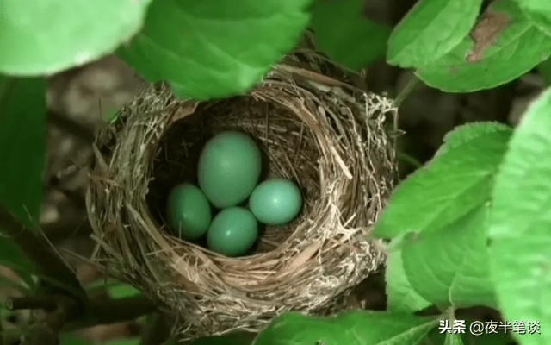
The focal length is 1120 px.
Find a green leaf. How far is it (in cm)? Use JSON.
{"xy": [446, 183], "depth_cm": 36.0}
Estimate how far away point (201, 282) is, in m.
0.461
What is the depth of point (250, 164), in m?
0.510
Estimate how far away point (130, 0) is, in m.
0.280
